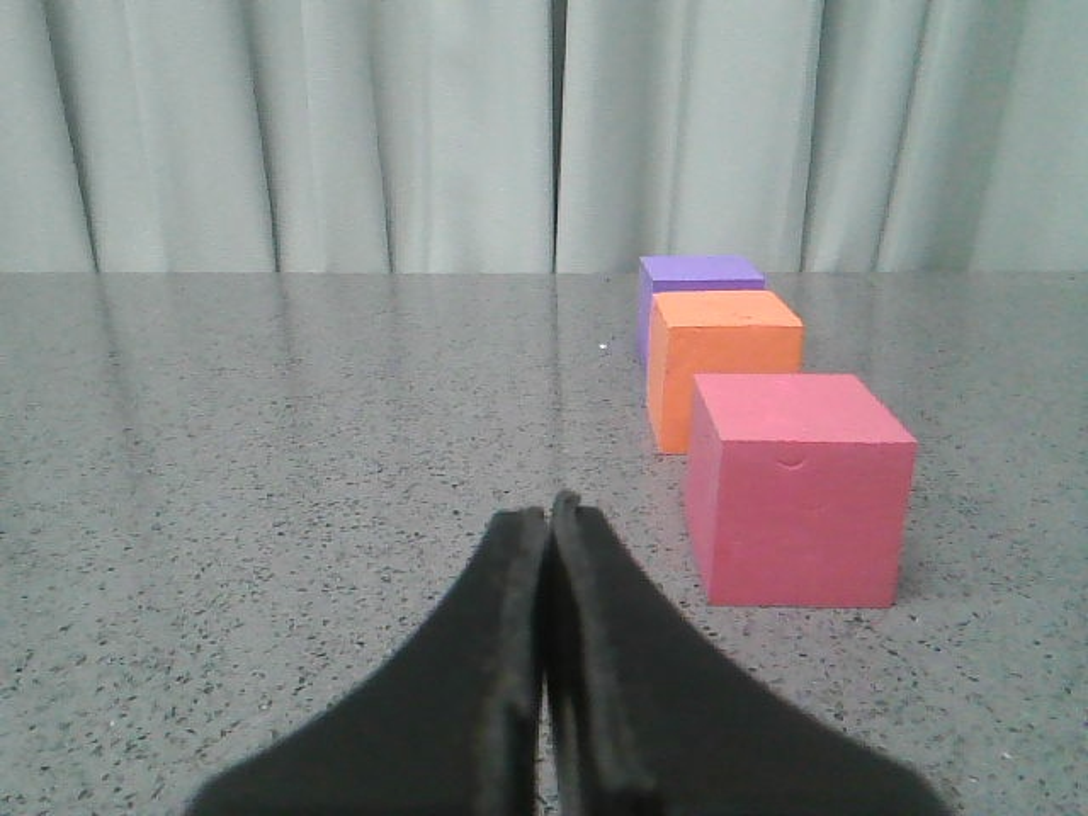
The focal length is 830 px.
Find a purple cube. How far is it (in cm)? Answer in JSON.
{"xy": [667, 272], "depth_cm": 46.6}
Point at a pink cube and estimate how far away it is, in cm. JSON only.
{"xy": [799, 458], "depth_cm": 25.5}
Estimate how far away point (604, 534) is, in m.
0.109
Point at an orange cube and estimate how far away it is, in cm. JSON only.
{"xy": [704, 332], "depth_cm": 36.3}
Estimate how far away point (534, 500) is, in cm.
34.2
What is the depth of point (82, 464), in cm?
37.7
